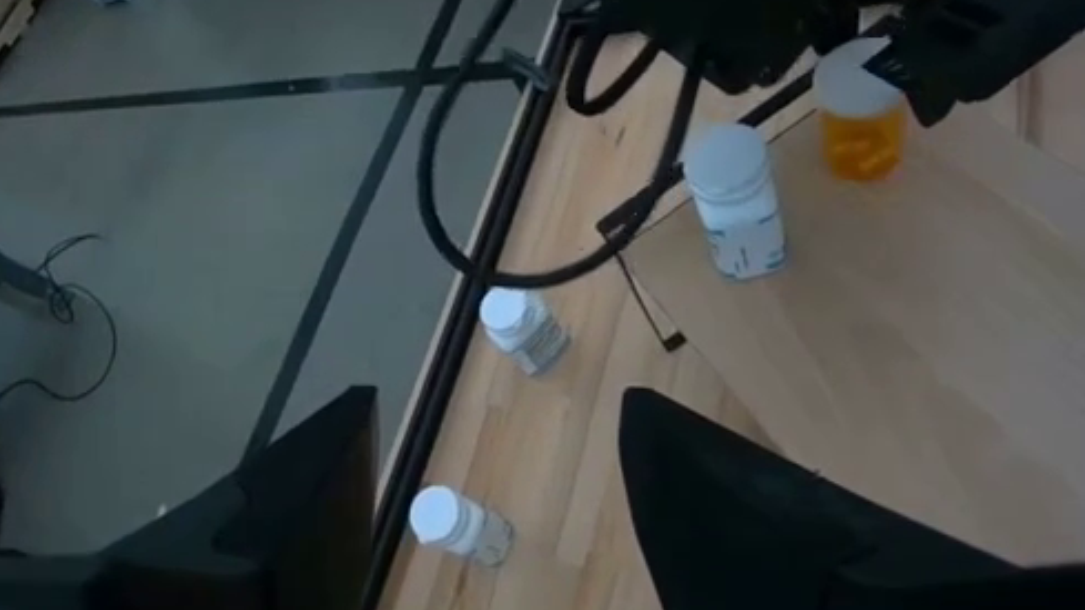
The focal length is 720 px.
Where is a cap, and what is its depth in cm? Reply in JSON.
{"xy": [857, 94], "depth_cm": 35.0}
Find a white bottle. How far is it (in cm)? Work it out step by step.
Location: (731, 163)
Endpoints: (697, 209), (775, 193)
Span in pixels = sqrt((775 - 697)**2 + (209 - 193)**2) = 80 px
Physical span ~ 3.7 cm
Depth = focal length * physical span / span in pixels = 720 * 3.7 / 80 = 33.3 cm
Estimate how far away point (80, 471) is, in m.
2.137
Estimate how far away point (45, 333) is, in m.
2.584
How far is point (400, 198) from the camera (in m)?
2.058
